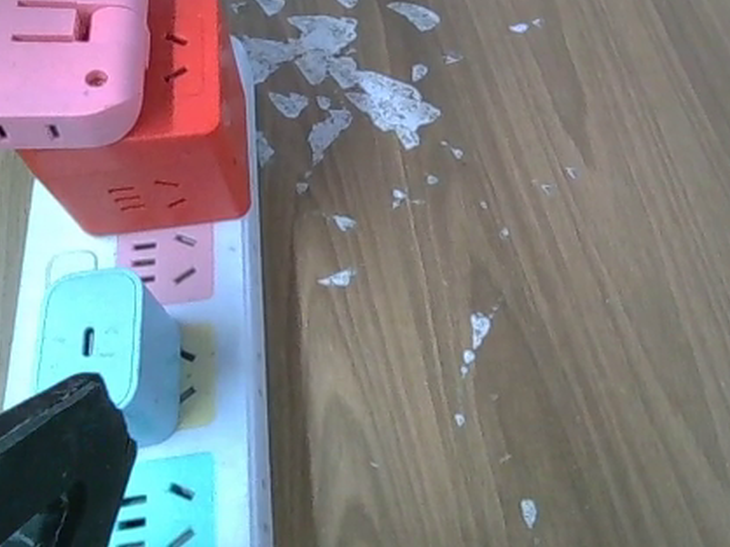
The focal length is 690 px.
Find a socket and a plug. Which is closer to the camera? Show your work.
Socket: pixel (172, 259), depth: about 23.8 cm
Plug: pixel (102, 325), depth: about 18.6 cm
Comparison: 18.6 < 23.8
Closer: plug
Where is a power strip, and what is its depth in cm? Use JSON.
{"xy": [219, 451], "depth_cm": 21.1}
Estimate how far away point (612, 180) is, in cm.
30.3
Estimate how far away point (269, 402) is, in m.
0.248
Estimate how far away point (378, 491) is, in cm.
23.6
